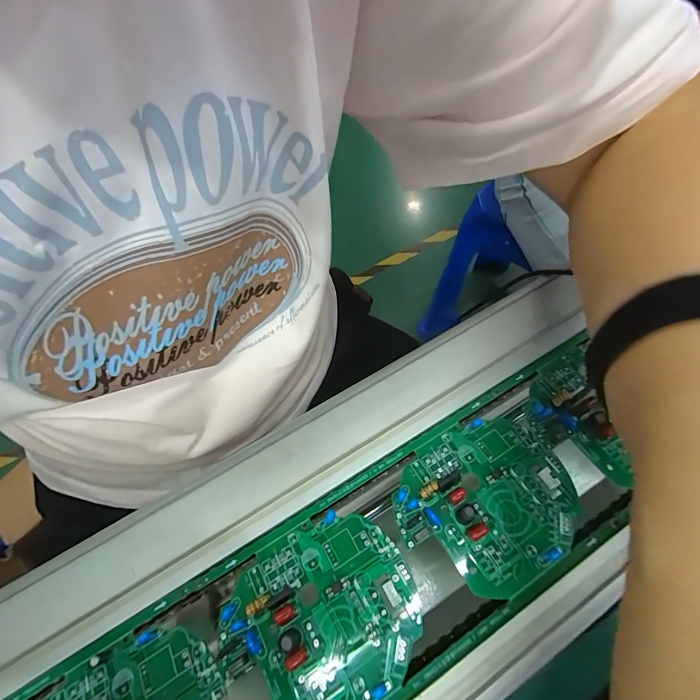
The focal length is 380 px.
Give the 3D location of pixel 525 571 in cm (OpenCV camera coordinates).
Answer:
(8.9, 11.2, 19.0)

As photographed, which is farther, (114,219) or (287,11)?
(114,219)

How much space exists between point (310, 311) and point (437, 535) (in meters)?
0.156

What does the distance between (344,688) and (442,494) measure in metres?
0.101

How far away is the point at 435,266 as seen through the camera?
4.994 feet

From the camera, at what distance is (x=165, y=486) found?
0.334 meters

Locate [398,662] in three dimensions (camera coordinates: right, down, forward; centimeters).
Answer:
(2.3, 14.7, 17.6)

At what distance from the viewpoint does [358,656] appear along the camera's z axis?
0.179m

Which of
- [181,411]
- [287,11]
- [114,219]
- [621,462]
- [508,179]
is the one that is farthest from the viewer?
[508,179]

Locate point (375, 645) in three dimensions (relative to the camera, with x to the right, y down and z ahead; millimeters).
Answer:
(12, 142, 180)

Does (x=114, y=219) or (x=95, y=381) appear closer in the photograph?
(x=114, y=219)

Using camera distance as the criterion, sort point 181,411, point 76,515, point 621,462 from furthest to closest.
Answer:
point 76,515 > point 181,411 > point 621,462

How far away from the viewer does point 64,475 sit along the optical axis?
350mm

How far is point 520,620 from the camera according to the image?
0.186m

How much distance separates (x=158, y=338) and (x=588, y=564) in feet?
0.844

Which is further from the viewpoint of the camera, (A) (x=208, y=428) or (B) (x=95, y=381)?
(A) (x=208, y=428)

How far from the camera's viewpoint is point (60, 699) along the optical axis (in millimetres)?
179

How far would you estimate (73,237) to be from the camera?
174 millimetres

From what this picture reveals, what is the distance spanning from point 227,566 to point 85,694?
0.264 feet

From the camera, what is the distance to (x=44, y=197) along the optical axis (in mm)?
157

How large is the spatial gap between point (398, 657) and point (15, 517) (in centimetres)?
99.9

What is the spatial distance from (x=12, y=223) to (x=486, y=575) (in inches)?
10.71

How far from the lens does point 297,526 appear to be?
211 mm
